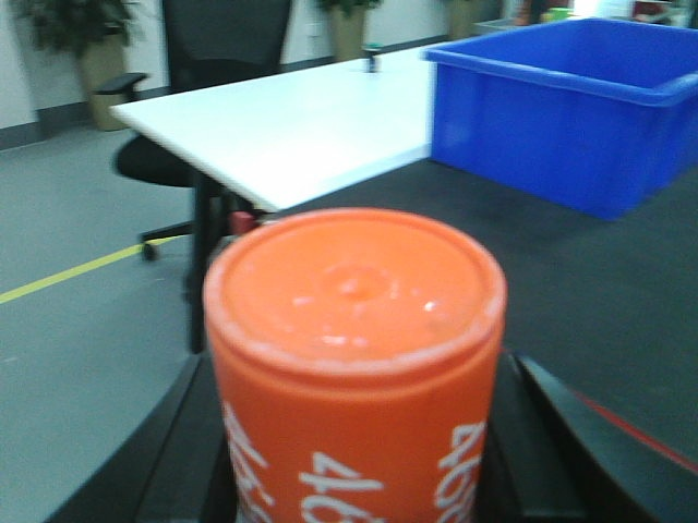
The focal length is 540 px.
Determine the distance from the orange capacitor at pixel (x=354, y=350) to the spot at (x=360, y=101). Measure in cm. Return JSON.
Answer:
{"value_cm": 133.9}
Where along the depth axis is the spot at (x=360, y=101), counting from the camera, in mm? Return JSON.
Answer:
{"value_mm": 1356}
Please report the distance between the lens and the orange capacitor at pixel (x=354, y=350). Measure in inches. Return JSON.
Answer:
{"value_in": 2.8}
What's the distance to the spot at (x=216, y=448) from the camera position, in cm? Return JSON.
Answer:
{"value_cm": 8.4}
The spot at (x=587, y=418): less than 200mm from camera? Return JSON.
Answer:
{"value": true}
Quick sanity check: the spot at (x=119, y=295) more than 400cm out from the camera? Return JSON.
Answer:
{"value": false}
